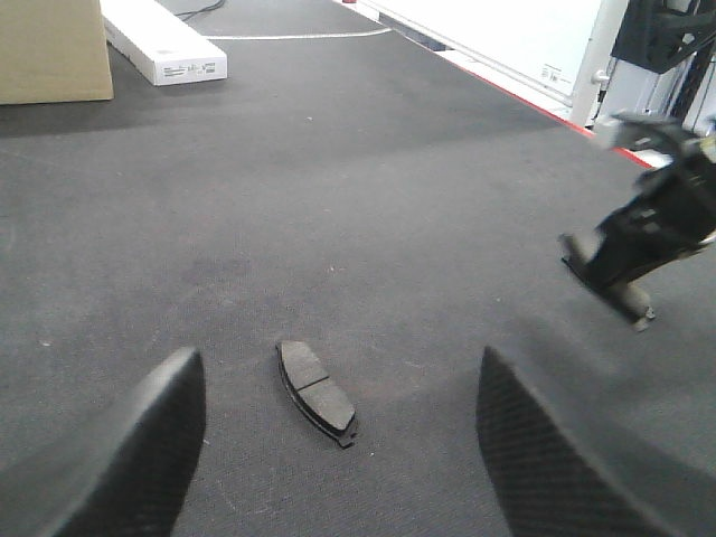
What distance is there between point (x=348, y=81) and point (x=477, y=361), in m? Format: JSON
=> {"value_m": 0.76}
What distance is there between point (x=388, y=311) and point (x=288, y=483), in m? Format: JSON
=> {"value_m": 0.21}
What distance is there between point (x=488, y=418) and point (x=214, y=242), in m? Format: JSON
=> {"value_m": 0.54}
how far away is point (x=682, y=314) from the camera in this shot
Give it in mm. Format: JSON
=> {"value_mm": 597}
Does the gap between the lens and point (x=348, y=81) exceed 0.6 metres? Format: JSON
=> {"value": true}
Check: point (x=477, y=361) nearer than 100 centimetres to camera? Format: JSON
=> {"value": true}
